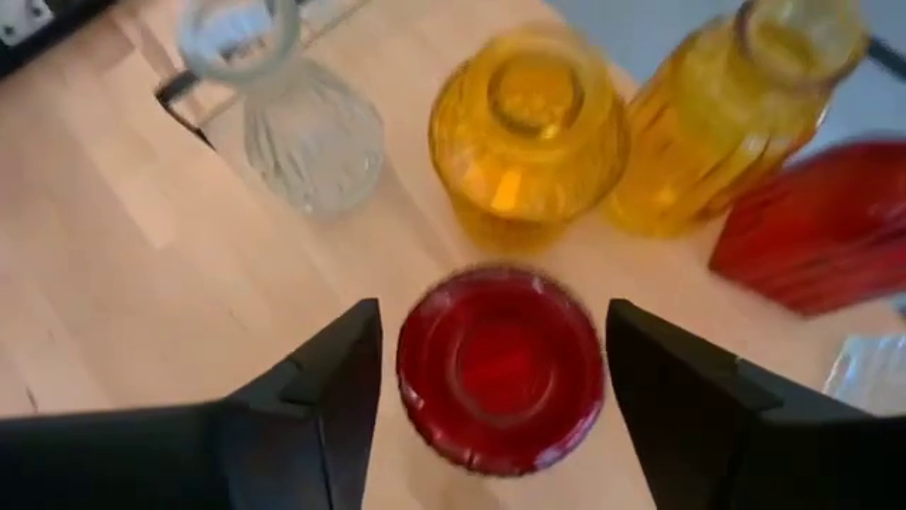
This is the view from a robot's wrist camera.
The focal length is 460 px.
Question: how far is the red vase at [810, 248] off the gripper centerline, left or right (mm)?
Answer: Just about 121mm to the right.

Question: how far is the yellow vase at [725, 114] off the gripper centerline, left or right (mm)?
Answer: Just about 78mm to the right.

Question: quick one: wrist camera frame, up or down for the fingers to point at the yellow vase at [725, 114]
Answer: Up, in the camera frame.

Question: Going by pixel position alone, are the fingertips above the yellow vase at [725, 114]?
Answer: No.

